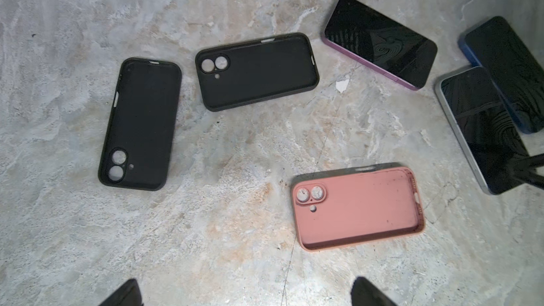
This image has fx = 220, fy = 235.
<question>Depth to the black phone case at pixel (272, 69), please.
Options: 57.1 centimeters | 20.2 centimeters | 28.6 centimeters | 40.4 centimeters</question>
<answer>28.6 centimeters</answer>
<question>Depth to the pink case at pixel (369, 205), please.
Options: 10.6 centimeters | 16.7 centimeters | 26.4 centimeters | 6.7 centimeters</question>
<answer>26.4 centimeters</answer>
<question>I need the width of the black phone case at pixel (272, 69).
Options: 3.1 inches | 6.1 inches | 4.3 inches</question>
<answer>3.1 inches</answer>
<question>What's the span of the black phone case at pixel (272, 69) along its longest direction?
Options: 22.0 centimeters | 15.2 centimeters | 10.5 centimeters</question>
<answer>15.2 centimeters</answer>
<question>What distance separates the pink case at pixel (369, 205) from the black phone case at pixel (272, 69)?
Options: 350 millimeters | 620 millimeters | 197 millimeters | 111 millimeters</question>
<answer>197 millimeters</answer>
